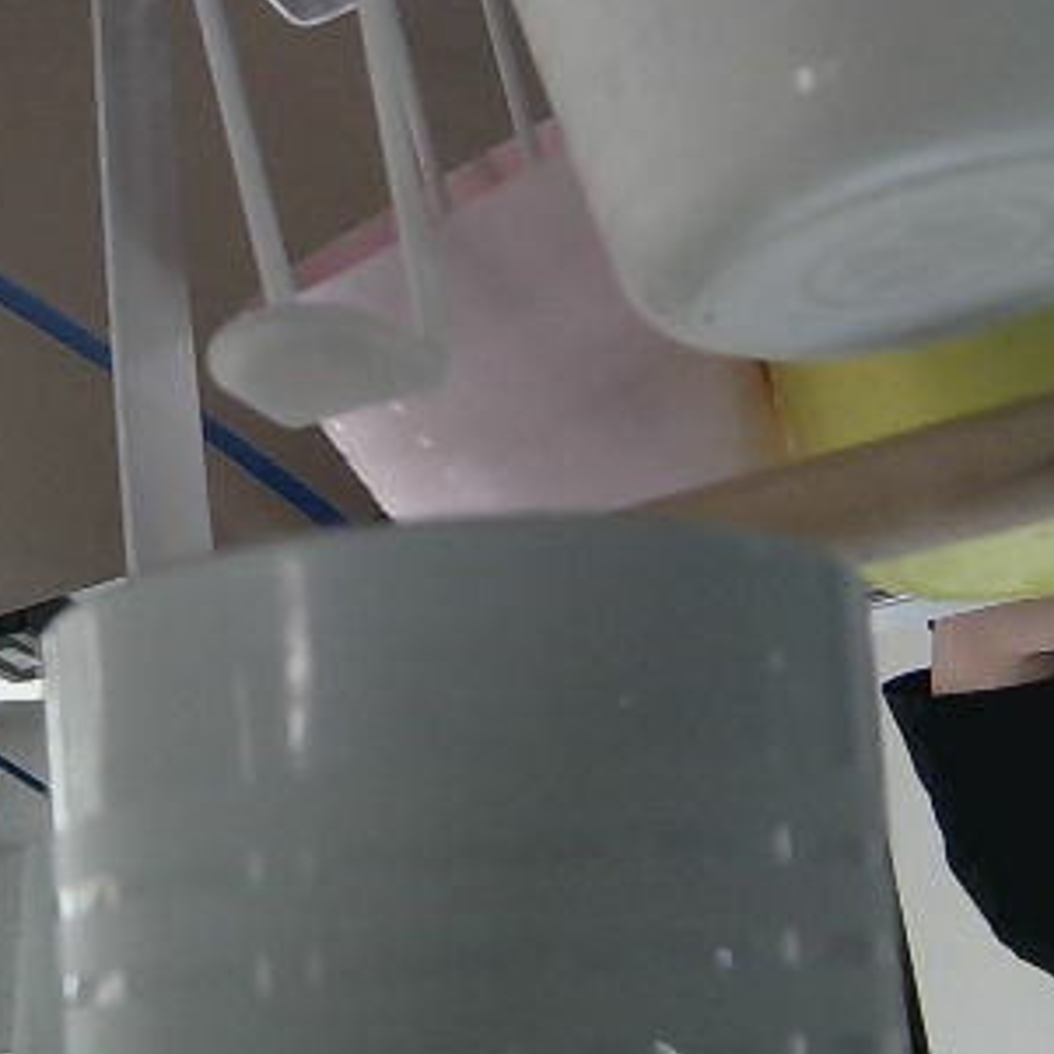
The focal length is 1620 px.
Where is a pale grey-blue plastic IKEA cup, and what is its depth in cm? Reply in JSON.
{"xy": [474, 884], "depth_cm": 9.2}
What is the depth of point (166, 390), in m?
0.240
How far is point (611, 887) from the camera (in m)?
0.093
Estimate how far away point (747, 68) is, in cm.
13.6
